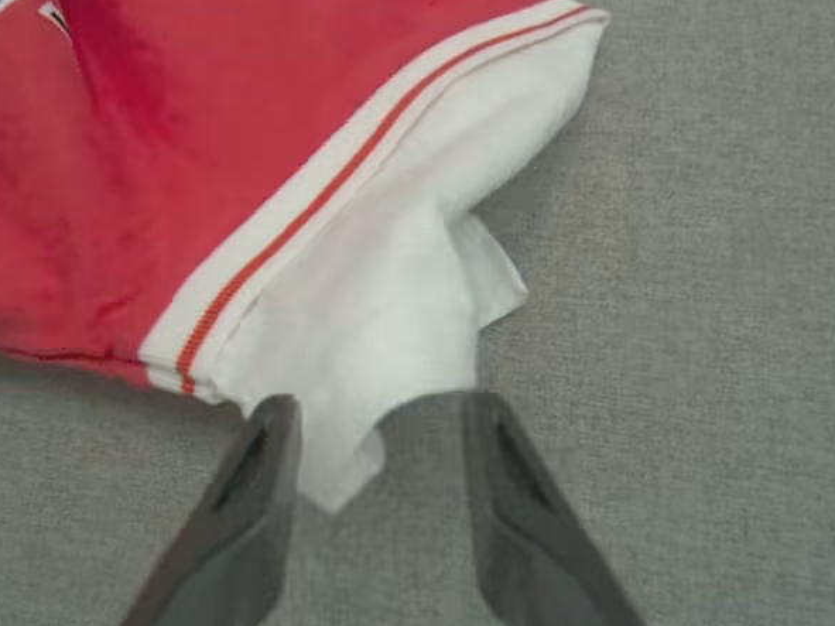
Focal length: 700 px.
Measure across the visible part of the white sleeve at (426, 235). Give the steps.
Real span ≈ 4.9 cm
Opposite edges: (367, 182), (511, 311)
Span in pixels = sqrt((511 - 367)^2 + (311 - 182)^2) = 193 px
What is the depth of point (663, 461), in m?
0.166
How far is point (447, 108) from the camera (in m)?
0.182
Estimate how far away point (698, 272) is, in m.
0.180
